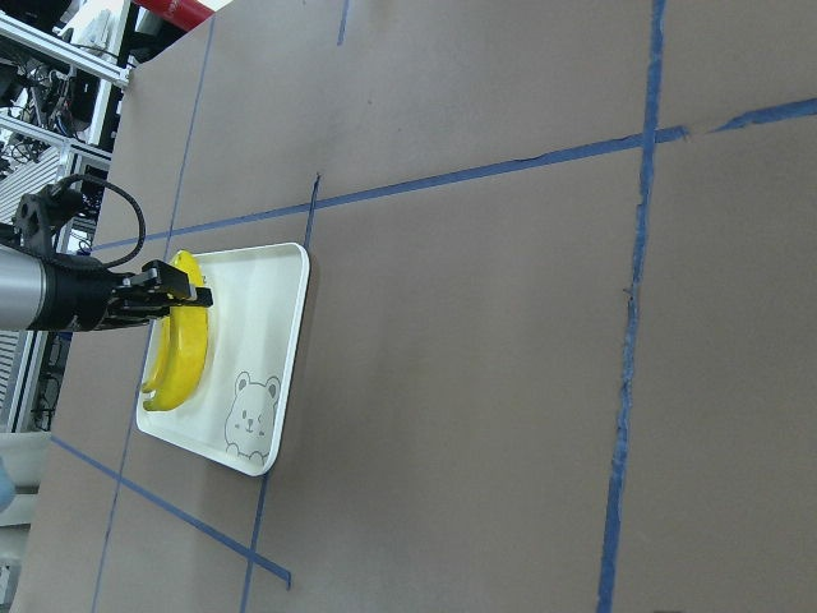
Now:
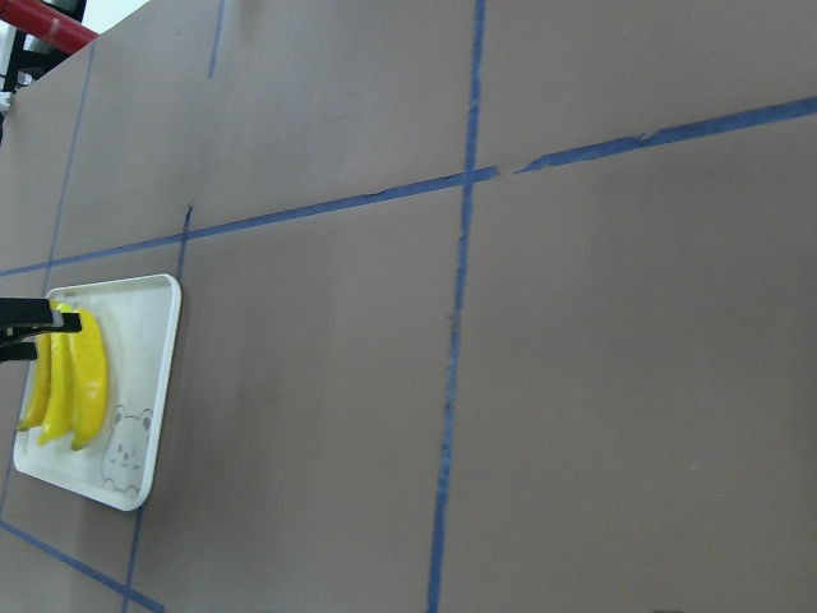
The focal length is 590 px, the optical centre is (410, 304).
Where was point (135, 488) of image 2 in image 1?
[261, 454]
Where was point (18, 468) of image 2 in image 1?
[140, 428]
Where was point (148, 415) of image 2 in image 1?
[275, 382]
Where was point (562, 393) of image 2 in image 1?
[772, 376]
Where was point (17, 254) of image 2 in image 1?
[137, 224]
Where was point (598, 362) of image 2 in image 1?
out of view
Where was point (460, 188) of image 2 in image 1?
[638, 150]
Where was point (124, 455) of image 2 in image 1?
[248, 421]
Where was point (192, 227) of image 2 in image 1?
[320, 196]
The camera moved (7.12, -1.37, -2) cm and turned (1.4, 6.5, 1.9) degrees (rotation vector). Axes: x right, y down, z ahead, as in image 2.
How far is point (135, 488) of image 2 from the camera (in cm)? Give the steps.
Same point in image 1: (261, 454)
Lens distortion: small
Without the rotation = (261, 454) rotated by (-1.4, -6.5, -1.9) degrees = (192, 481)
Shift in x = 192 - 135 = 57 px
Pixels from centre = 192 - 410 = -218 px
Depth = (focal length × move right - pixels from centre × move ahead) / shift = (590 × 7.12 - (-218) × (-2)) / 57 = (4200.8 - 436) / 57 = 3764.8 / 57 = 66.0 cm
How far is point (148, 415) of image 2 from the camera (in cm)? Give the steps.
Same point in image 1: (275, 382)
Lens distortion: small
Without the rotation = (275, 382) rotated by (-1.4, -6.5, -1.9) degrees = (205, 405)
Shift in x = 205 - 148 = 57 px
Pixels from centre = 205 - 410 = -205 px
Depth = (focal length × move right - pixels from centre × move ahead) / shift = (590 × 7.12 - (-205) × (-2)) / 57 = (4200.8 - 410) / 57 = 3790.8 / 57 = 66.5 cm
